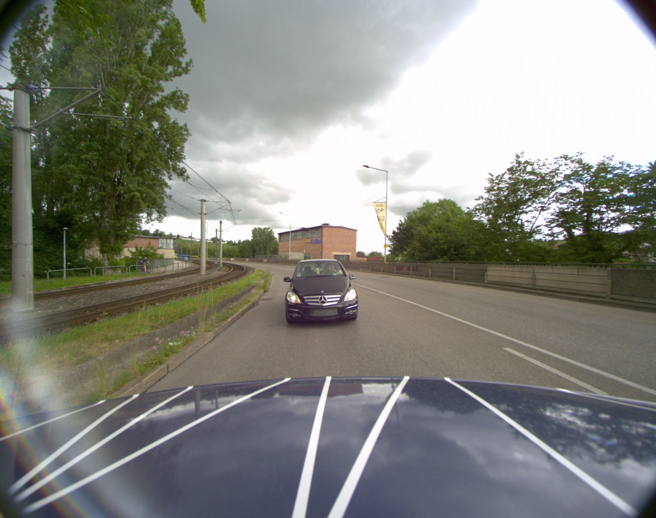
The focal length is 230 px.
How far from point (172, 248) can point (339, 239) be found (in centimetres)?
3765

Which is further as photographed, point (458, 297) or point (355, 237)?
point (355, 237)

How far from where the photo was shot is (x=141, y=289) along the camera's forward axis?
12.3 m

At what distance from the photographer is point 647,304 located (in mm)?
6043

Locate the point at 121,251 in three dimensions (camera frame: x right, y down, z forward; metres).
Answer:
(-18.49, -0.95, 20.48)

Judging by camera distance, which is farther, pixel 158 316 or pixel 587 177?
pixel 587 177

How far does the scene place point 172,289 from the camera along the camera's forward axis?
13.0 meters

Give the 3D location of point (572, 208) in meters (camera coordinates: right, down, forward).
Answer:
(16.86, -3.65, 15.96)

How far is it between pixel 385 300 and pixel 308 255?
44.3 metres

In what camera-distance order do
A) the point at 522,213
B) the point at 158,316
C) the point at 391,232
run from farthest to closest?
the point at 391,232, the point at 522,213, the point at 158,316

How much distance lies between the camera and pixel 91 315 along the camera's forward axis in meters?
7.34

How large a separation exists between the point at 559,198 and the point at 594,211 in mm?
2505

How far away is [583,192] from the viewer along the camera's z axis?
1388 centimetres

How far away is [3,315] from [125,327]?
578 centimetres

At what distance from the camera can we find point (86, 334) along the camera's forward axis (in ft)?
14.9

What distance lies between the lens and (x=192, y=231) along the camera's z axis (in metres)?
78.7

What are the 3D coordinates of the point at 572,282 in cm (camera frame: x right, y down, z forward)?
(811, 71, 768)

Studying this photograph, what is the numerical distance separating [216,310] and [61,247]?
968 inches

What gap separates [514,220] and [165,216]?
31.9 m

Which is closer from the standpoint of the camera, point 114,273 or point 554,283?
point 554,283

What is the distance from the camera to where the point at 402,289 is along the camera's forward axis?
1175cm

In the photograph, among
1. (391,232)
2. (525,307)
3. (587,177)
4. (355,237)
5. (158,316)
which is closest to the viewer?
(158,316)

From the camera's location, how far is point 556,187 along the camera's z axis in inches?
558
